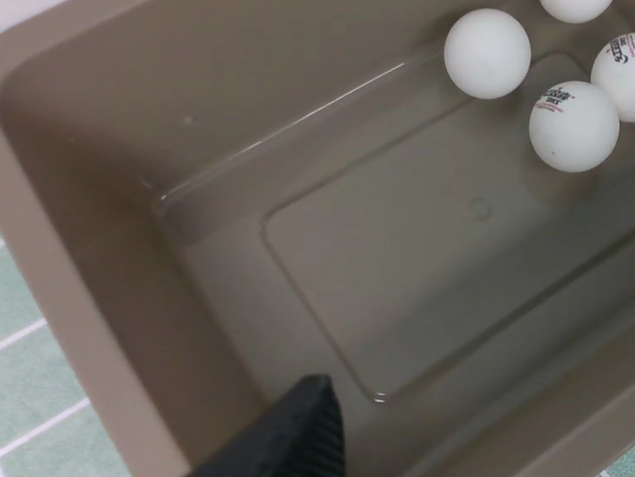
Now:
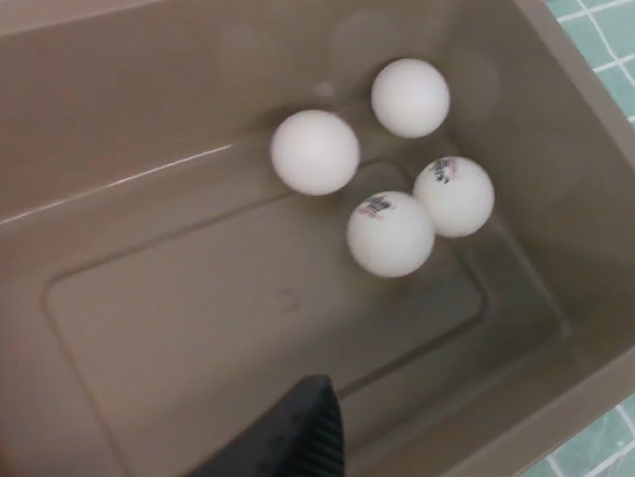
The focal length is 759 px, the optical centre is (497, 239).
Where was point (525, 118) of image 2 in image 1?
out of view
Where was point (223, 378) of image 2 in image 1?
[432, 290]
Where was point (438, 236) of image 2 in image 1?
[623, 122]
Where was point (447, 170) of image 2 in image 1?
[626, 49]
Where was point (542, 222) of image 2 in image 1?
out of view
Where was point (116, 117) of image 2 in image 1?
[296, 50]
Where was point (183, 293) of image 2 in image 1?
[383, 213]
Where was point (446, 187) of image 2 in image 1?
[626, 67]
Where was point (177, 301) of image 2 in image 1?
[379, 221]
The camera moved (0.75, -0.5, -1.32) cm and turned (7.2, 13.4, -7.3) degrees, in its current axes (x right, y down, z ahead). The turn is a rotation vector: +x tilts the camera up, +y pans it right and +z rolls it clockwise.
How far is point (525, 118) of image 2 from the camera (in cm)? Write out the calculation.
In image 1: out of view, so can't triangulate
Depth ~ 37.4 cm
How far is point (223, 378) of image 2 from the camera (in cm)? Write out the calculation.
In image 1: (432, 290)
Lens distortion: small
With the camera's turn undone = (432, 290) rotated by (-7.2, -13.4, 7.3) degrees = (231, 371)
Disparity in x = 231 - 223 = 8 px, too small to triangulate
Depth ~ 32.1 cm
